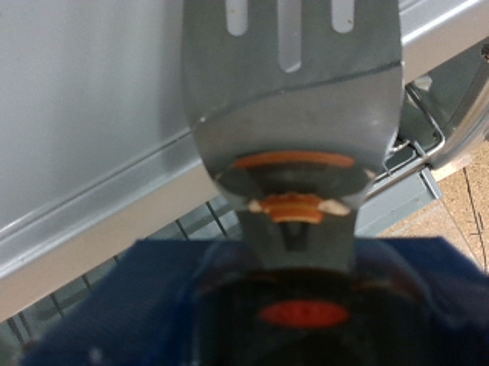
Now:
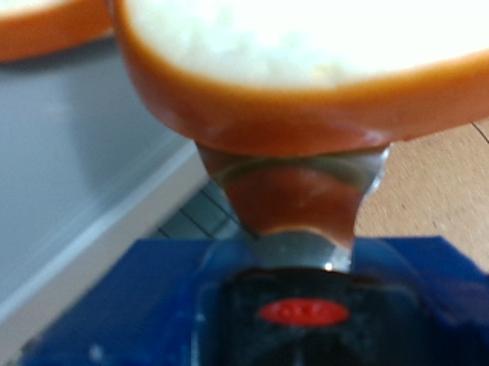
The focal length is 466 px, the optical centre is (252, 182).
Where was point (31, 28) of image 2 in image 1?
out of view
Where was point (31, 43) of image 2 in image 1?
out of view
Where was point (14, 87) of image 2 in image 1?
out of view
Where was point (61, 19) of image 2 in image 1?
out of view
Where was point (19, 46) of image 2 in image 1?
out of view
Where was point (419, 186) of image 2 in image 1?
out of view
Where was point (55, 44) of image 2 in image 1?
out of view
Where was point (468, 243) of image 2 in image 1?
out of view
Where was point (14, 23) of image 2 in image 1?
out of view
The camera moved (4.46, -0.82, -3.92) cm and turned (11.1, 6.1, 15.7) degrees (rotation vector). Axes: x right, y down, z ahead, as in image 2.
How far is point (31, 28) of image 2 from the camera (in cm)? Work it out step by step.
Same point in image 1: out of view, so can't triangulate
Depth ≈ 16.1 cm
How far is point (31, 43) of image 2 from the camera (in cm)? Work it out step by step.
Same point in image 1: out of view, so can't triangulate
Depth ≈ 16.8 cm
